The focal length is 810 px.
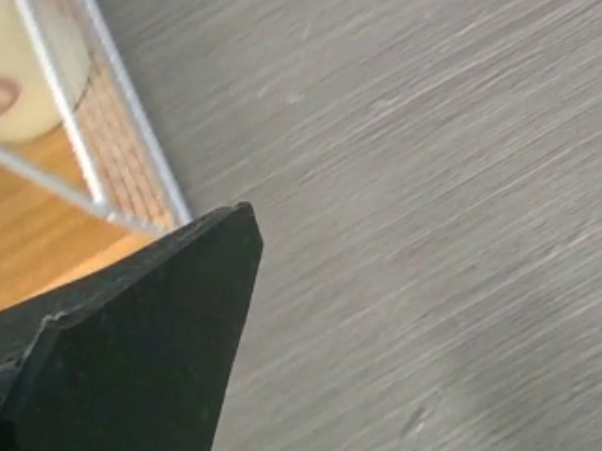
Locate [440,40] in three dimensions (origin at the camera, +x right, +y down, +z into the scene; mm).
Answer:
(71, -95, 406)

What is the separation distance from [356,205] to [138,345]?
294mm

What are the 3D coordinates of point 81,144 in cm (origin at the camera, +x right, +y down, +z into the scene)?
(-8.8, -3.5, 36.2)

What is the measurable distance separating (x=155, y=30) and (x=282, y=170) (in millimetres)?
115

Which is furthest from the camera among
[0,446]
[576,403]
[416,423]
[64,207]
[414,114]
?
[64,207]

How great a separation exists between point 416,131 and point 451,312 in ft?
0.300

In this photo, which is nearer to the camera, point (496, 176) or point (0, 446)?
point (0, 446)

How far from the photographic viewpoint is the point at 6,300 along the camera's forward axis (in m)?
0.441

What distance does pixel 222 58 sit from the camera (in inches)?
17.56

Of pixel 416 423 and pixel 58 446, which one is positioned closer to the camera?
pixel 58 446

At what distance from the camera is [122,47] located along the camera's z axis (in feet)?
1.539

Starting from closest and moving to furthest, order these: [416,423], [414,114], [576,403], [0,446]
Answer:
[0,446], [576,403], [416,423], [414,114]

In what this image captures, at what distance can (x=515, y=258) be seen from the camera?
369 millimetres

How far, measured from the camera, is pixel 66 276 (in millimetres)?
434

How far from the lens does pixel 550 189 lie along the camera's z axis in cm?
37.0

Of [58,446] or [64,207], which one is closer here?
[58,446]

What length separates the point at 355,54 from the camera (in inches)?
16.54

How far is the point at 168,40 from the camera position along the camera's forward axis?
460 millimetres

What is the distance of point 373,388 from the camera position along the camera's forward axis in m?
0.380

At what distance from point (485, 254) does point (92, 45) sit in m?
0.237

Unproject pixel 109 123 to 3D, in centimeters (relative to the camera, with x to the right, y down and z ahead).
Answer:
(-9.5, -5.3, 44.1)
